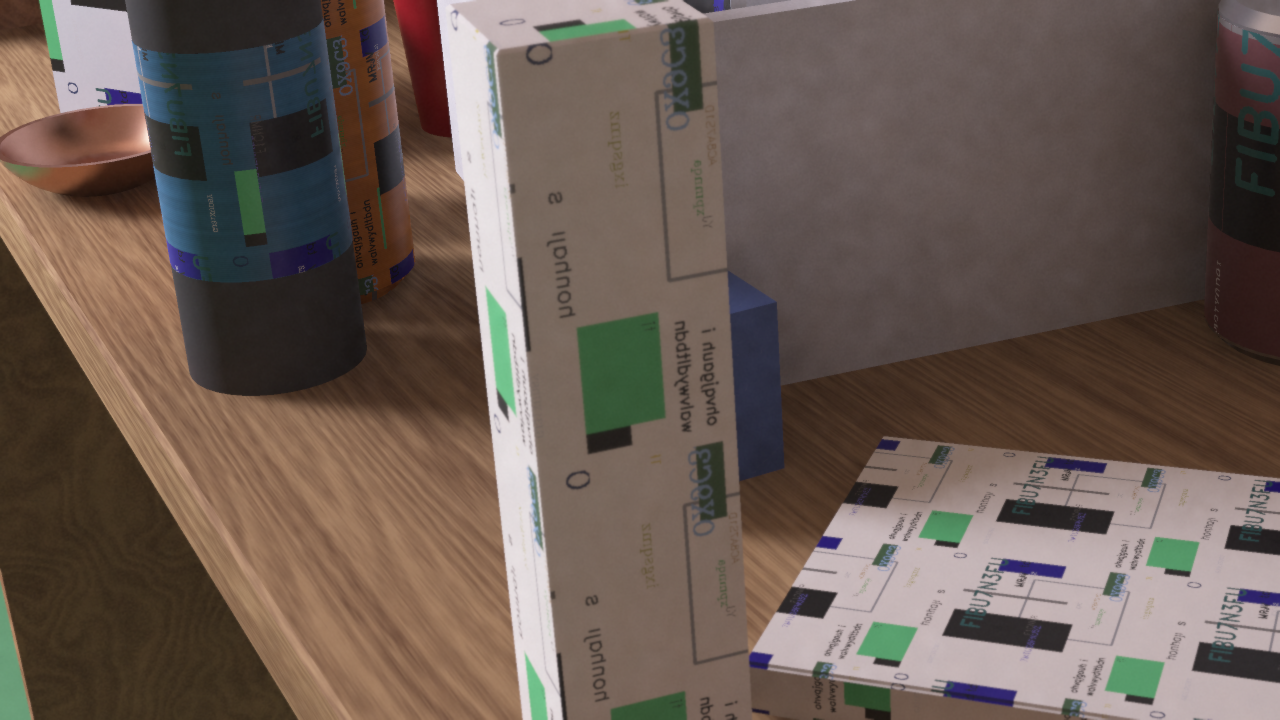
The distance between the camera and the bowl @ x=81, y=146 comes out to 91cm.
Of the point at x=913, y=140 and the point at x=1245, y=661, nearest the camera position is the point at x=1245, y=661.
From the lens, the point at x=811, y=448 is about 62cm away.
The distance separating the bowl @ x=81, y=146 and the point at x=1245, y=661 is roughly 61cm.
